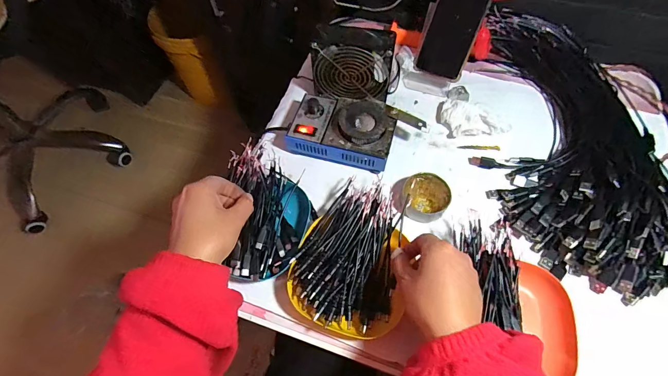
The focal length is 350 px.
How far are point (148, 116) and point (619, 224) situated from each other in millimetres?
1509

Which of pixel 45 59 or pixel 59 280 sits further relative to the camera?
pixel 59 280

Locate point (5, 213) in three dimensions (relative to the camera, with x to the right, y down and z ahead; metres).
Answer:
(-1.028, 0.080, 1.087)

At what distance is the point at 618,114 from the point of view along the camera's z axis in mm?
502

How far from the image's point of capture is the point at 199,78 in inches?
45.53

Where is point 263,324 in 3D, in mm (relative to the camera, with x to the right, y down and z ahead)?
(-85, 164, 418)

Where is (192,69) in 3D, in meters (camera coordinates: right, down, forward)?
(-0.464, -0.388, 1.139)

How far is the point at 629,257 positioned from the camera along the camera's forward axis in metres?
0.405

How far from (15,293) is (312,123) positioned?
4.179 ft

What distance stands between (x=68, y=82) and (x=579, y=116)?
1.492 metres

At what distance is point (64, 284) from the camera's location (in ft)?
4.148

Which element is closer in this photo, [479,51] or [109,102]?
[479,51]

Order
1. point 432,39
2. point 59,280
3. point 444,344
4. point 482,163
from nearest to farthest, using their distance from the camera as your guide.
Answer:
point 444,344, point 482,163, point 432,39, point 59,280

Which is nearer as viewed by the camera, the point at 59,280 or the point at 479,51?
the point at 479,51

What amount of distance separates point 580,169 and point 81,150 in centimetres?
142.4

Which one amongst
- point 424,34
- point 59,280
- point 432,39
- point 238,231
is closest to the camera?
point 238,231

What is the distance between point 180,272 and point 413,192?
0.315 metres

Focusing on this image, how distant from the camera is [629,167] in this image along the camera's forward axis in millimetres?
438

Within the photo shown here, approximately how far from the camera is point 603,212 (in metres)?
0.412

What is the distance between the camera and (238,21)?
85.6cm

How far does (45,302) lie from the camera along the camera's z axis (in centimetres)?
122.4

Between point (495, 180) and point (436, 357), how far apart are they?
30.3cm

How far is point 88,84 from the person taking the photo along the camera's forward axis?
1259 millimetres
